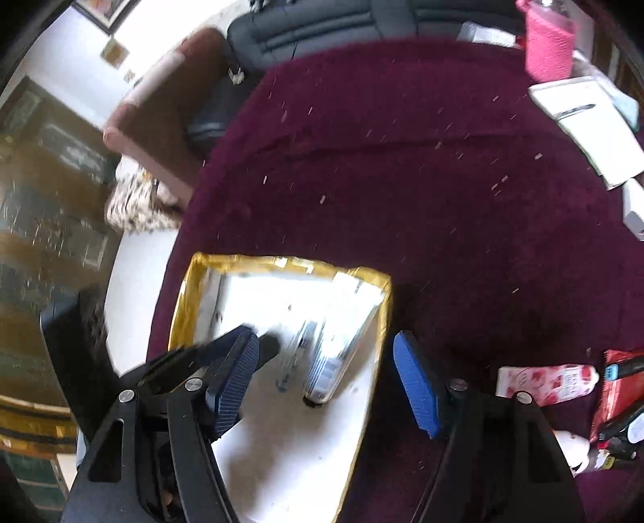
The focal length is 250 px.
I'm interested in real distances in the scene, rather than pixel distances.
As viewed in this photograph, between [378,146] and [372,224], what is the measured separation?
92 millimetres

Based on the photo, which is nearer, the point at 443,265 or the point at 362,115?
the point at 443,265

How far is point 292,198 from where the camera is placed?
9.62 inches

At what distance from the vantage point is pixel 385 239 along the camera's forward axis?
7.71 inches

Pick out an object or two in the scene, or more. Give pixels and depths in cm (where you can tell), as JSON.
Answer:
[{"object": "red pouch", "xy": [620, 386]}, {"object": "blurred tube", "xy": [333, 354], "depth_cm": 16.1}]

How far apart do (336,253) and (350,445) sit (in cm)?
15.6

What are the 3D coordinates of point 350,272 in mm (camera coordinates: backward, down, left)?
(-161, 0, -18)

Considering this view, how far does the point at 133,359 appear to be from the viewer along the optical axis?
1.407m

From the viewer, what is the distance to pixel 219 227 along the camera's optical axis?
10.64 inches

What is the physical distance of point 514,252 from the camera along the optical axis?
0.151 metres

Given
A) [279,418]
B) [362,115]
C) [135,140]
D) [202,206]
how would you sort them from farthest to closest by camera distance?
1. [135,140]
2. [202,206]
3. [362,115]
4. [279,418]

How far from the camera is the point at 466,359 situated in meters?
0.146

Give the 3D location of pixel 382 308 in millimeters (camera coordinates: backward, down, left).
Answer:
(-147, 22, -36)

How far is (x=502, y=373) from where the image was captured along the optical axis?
132mm

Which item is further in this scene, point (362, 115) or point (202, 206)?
point (202, 206)

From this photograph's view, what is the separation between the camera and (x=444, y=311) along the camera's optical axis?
0.163m

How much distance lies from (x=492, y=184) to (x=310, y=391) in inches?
9.00

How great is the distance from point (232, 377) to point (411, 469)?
0.513ft
